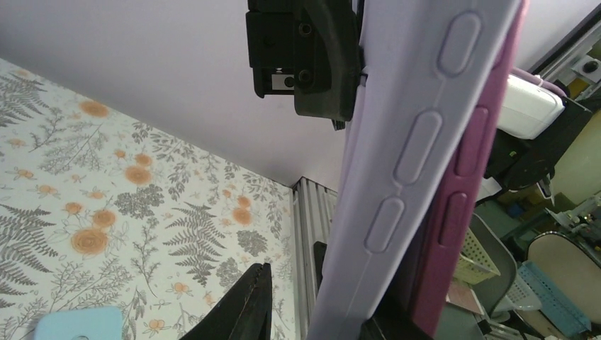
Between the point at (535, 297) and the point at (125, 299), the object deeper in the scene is the point at (535, 297).
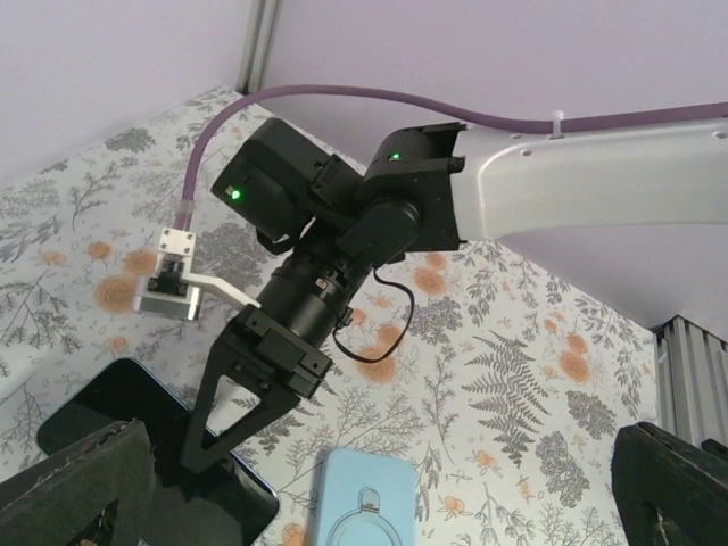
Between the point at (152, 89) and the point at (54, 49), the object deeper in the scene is the point at (152, 89).
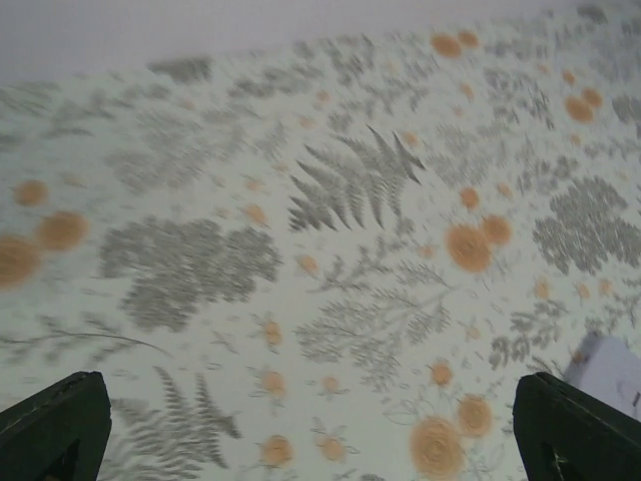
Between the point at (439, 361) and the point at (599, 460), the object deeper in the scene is the point at (439, 361).
